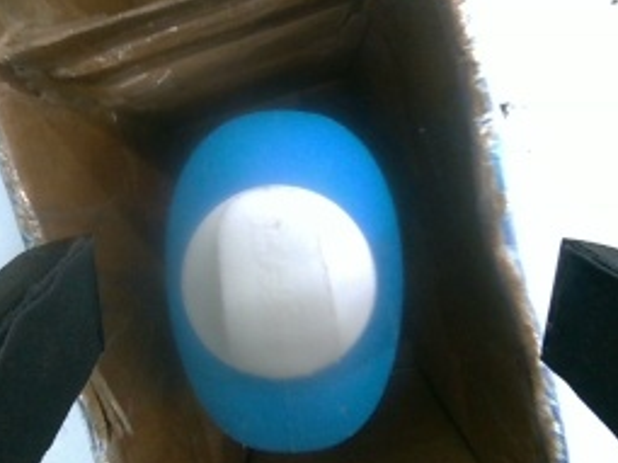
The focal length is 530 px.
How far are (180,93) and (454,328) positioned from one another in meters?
0.127

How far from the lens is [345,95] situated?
26.0 cm

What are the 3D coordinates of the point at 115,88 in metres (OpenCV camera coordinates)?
(-0.065, -0.048, 0.170)

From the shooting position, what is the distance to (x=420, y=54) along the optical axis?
5.19 inches

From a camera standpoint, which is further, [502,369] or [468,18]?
[502,369]

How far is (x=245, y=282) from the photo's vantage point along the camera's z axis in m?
0.079

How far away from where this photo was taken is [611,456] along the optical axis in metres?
0.294

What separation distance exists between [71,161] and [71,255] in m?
0.065

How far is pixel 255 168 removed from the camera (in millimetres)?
106

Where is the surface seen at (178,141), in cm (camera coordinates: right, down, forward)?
(-6.3, -4.3, 25.0)

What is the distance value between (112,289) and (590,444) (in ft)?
0.893

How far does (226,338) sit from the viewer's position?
0.276ft

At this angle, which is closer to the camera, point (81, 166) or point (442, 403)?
point (81, 166)

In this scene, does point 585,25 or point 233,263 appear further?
point 585,25

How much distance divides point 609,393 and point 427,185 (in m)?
0.083

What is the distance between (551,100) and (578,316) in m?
0.222

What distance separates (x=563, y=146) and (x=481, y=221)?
0.629ft

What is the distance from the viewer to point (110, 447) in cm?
12.0

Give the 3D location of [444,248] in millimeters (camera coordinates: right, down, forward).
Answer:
(39, 5, 154)

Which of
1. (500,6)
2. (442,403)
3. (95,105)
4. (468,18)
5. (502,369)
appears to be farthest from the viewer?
(500,6)

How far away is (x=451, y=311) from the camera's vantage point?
164 millimetres

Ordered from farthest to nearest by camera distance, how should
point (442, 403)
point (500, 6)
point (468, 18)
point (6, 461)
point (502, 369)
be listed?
point (500, 6), point (442, 403), point (502, 369), point (468, 18), point (6, 461)

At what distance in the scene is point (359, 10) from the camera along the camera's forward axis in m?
0.166
